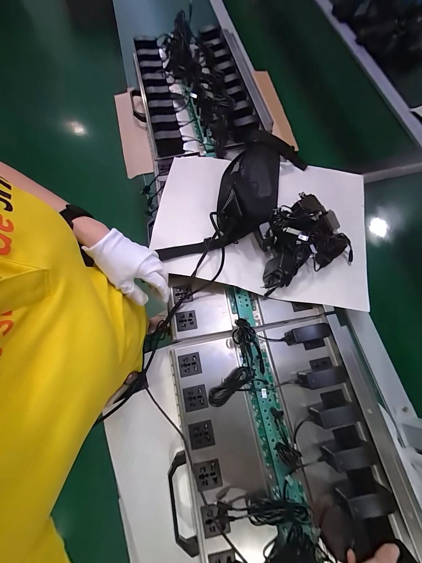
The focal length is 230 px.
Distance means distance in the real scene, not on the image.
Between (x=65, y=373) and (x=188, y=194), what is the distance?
0.549m

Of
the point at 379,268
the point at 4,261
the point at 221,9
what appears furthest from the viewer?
the point at 221,9

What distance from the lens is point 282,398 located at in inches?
17.29

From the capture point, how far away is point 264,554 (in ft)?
1.165

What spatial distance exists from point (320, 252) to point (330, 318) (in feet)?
0.438

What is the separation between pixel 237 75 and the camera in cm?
69.4

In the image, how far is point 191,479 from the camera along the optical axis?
39.2cm

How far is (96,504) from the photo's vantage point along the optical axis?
1.341ft

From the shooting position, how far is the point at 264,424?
1.371 ft

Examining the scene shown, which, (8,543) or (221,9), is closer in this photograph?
(8,543)

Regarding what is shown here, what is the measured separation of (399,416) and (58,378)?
23.83 inches

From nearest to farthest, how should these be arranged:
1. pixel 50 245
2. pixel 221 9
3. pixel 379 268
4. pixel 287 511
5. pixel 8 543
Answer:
pixel 8 543, pixel 50 245, pixel 287 511, pixel 379 268, pixel 221 9

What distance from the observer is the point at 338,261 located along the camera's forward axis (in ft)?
1.664

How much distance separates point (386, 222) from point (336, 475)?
0.664m

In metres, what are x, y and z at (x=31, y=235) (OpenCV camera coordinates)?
(-0.165, -0.042, 0.211)

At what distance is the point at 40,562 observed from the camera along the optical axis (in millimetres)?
151

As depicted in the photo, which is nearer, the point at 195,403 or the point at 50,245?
the point at 50,245

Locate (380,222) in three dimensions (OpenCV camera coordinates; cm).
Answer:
(51.6, -17.9, 70.3)

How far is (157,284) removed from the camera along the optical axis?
37.1 centimetres

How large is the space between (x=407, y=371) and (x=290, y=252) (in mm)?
623

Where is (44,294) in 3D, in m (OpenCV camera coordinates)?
(-0.147, 0.012, 0.204)

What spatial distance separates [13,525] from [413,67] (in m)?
1.627

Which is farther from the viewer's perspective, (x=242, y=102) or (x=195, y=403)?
(x=242, y=102)
